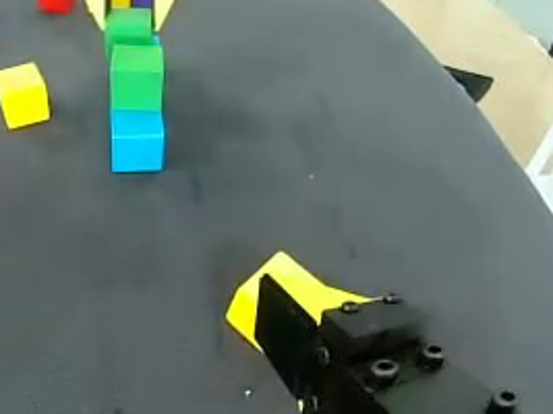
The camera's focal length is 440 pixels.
<question>Tell me the distance between the camera and the surface at (305, 348). (Unit: millimetres) Reply in plain English.</question>
<answer>I'd say 89 millimetres.</answer>
<question>What is the depth value of the surface at (282, 243)? (Unit: millimetres) Reply in plain English.</question>
<answer>It's roughly 246 millimetres from the lens.</answer>
<question>Which is nearest the camera out of the surface at (195, 133) and the surface at (266, 1)? Reply in plain English.</question>
<answer>I'd say the surface at (195, 133).</answer>
<question>The surface at (13, 288) or the surface at (255, 106), farther from camera? Reply in plain English.</question>
<answer>Farther: the surface at (255, 106)</answer>
<question>What's the camera's distance to the surface at (315, 73)? (Unit: millimetres) Reply in plain English.</question>
<answer>Roughly 373 millimetres.</answer>
<question>Quick check: how far is the surface at (255, 106) from the surface at (195, 133)? (Unit: millimetres) Reply in plain English.</question>
<answer>Roughly 58 millimetres in a straight line.</answer>
